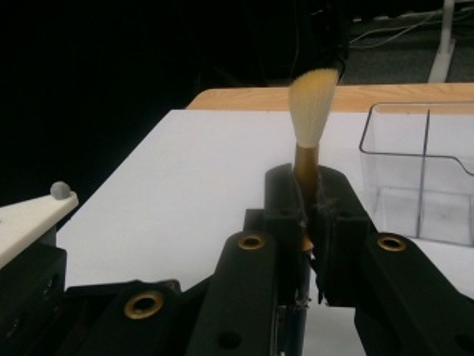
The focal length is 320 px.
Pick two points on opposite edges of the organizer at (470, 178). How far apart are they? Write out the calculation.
Real span ≈ 11.2 cm
Opposite edges: (469, 102), (471, 244)
Span in the image = √((471 − 469)² + (244 − 102)²) = 142 px
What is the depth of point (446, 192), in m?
0.228
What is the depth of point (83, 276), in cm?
35.6
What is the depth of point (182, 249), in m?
0.344
